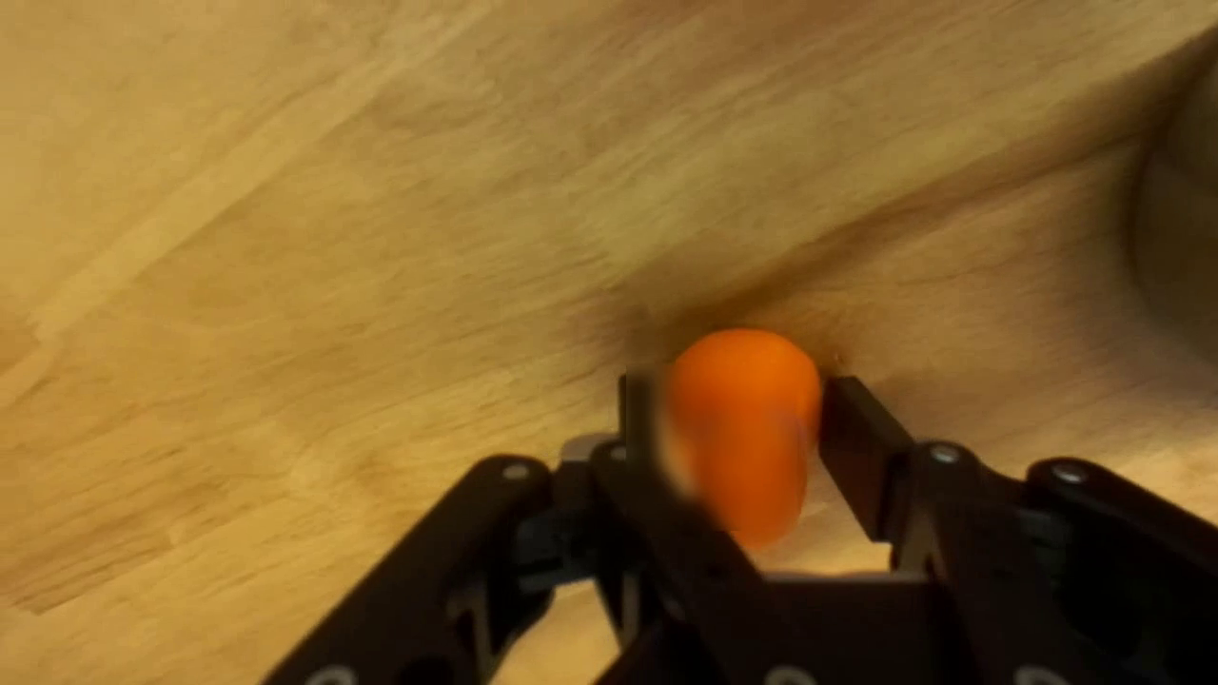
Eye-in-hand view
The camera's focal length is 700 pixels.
Input: If this photo were printed on thin paper, held up to a light and viewed from the back, on which side would the cup be: right or left?
Output: left
Input: Which direction, left or right, would you tug the cup to get it farther from the middle of the image?
Output: right
